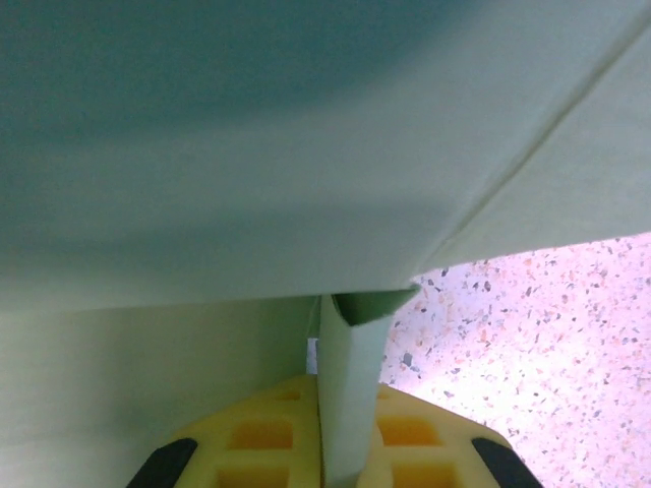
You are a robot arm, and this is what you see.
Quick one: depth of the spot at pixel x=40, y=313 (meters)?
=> Its depth is about 0.073 m.
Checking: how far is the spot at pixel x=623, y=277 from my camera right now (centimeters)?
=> The spot at pixel x=623, y=277 sits about 15.3 cm away.
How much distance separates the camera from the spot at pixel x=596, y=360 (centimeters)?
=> Somewhere near 15.2 cm.
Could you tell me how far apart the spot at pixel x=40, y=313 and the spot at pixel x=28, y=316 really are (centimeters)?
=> It comes to 0.2 cm.
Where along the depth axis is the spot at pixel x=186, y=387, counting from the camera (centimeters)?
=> About 8.6 cm.
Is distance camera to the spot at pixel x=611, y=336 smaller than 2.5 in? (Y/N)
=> N
